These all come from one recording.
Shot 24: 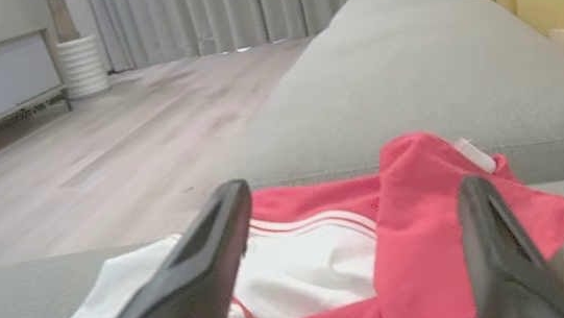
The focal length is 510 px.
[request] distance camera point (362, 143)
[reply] 0.619 m
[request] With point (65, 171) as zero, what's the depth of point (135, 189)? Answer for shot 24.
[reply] -0.369 m
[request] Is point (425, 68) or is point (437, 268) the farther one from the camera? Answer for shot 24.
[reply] point (425, 68)
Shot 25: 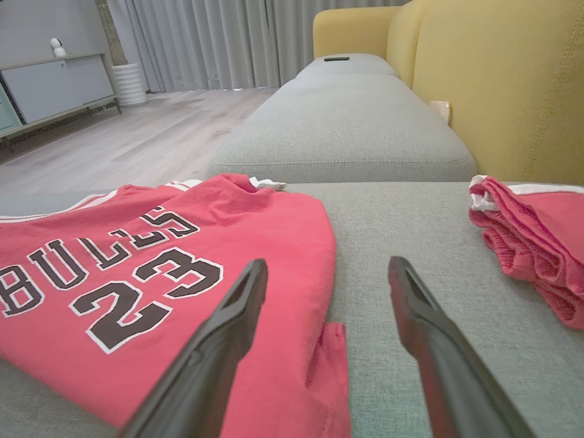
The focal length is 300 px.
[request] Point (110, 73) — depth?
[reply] 2.759 m
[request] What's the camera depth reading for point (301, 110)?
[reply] 0.789 m
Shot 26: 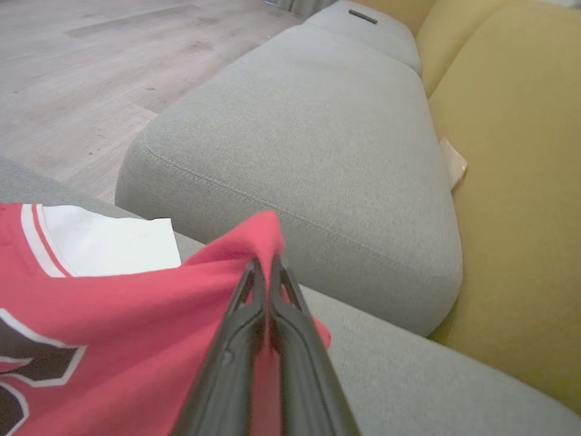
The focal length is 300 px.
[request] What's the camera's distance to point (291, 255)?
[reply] 0.424 m
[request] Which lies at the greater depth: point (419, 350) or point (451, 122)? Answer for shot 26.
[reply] point (451, 122)
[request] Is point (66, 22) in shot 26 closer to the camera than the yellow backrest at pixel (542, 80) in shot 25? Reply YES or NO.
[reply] NO
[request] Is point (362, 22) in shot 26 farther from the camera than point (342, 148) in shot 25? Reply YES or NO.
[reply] YES
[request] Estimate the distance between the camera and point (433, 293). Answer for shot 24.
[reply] 0.234 m
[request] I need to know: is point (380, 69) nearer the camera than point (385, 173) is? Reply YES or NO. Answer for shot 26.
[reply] NO
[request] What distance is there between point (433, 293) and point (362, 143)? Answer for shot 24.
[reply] 0.394 m
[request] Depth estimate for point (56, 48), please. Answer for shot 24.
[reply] 3.076 m
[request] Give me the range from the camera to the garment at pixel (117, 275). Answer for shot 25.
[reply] 0.245 m
